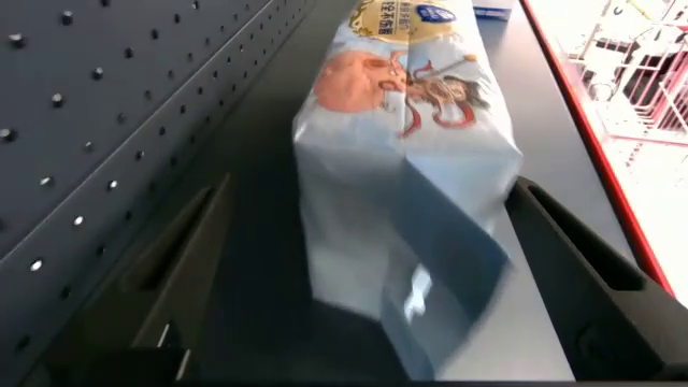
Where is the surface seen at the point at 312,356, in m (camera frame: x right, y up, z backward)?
(-0.016, -0.071, -0.158)

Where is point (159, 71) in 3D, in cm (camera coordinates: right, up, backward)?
(-11.2, 7.6, -20.7)

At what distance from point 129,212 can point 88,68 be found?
7.7 cm

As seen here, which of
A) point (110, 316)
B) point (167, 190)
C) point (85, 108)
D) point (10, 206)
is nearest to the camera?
point (110, 316)

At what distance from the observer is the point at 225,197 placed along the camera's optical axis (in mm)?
116

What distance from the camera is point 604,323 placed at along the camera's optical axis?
0.244 feet

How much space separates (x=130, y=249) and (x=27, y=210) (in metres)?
0.059

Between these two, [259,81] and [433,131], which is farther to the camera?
[259,81]

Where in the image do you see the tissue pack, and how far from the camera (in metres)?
(403, 140), 0.098 metres

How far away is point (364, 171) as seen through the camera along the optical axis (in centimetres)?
10.0

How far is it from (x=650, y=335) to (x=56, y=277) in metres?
0.210

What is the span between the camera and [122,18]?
0.177 meters

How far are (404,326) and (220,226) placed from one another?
0.263 ft

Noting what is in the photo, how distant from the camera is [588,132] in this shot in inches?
10.92

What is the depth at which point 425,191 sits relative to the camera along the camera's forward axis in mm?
97

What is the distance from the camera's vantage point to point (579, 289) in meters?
0.082

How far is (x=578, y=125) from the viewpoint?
290 millimetres

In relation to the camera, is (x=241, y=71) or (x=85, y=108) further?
(x=241, y=71)
